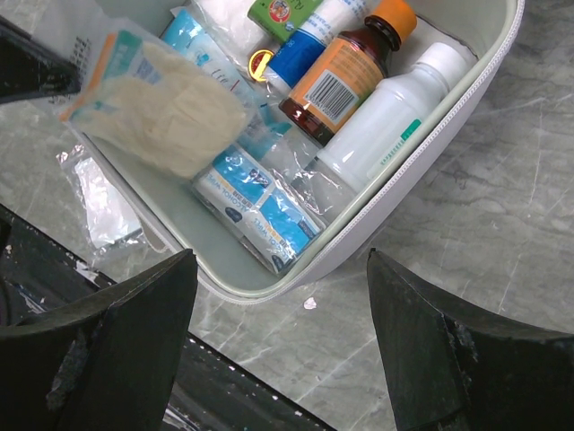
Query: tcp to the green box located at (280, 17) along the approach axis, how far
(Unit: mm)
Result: 184
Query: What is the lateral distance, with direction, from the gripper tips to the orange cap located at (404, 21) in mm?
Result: right by 73
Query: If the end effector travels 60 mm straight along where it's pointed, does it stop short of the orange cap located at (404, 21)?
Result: yep
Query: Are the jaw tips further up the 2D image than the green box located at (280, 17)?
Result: nope
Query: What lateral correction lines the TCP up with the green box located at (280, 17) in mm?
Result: left by 6
